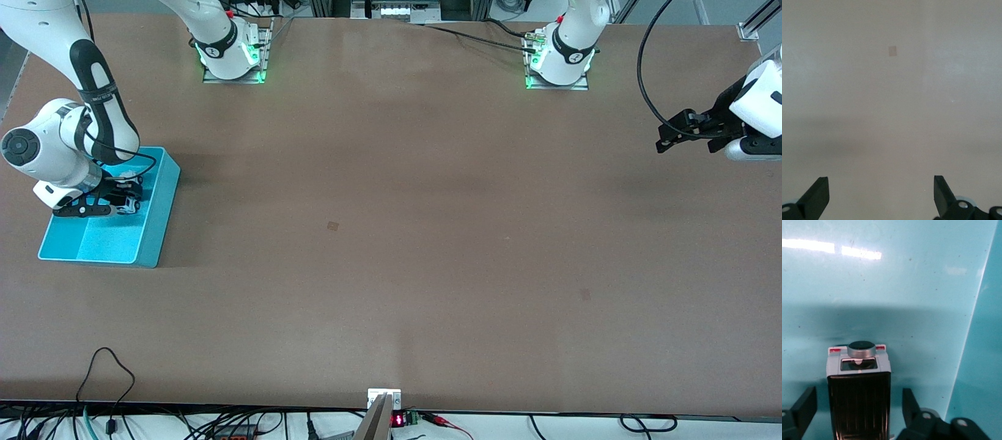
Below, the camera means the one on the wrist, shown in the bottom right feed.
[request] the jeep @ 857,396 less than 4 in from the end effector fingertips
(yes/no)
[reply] Yes.
